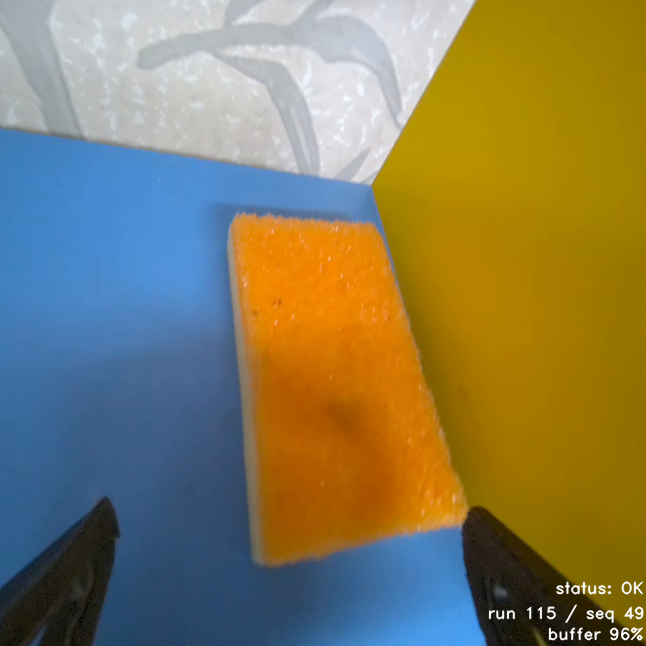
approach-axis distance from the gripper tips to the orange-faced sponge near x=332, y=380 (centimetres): 4.2
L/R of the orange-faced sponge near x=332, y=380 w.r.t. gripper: right
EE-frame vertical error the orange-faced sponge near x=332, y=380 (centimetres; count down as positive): -1.5
